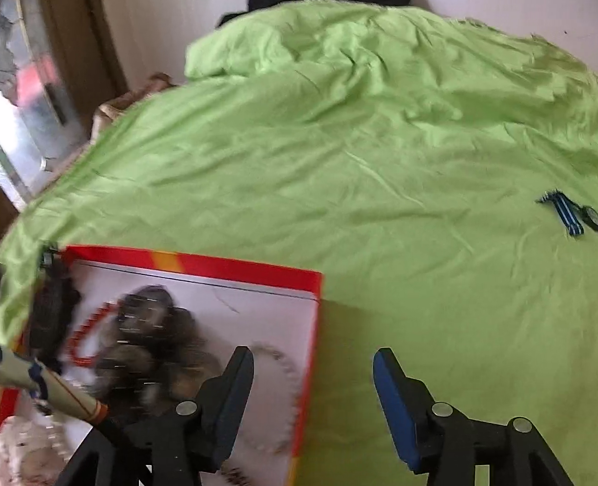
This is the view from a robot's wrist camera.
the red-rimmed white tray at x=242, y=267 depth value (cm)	19.3
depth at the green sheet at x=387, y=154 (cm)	30.9
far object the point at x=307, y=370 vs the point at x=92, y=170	point at x=92, y=170
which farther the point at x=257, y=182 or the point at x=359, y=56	point at x=359, y=56
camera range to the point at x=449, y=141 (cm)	31.4
